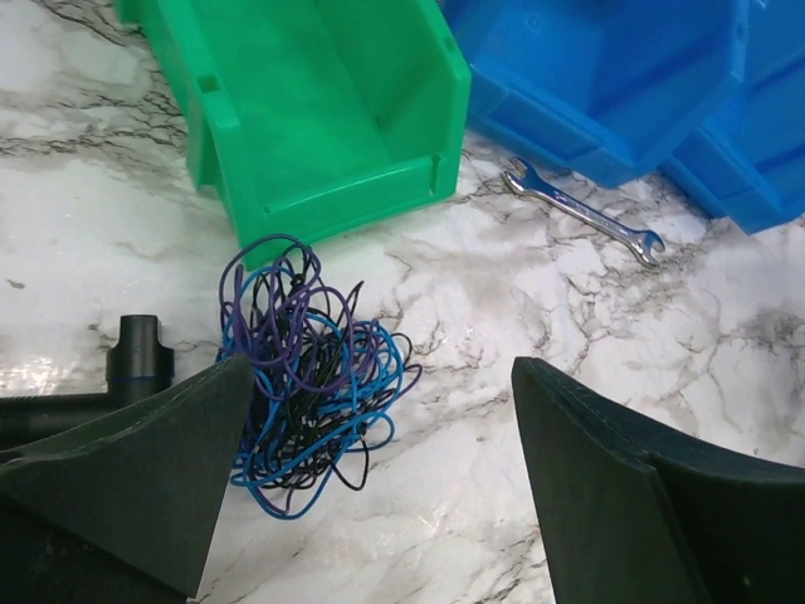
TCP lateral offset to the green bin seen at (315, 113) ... left: 4 cm
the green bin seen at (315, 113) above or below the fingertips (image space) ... above
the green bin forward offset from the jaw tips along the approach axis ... 18 cm
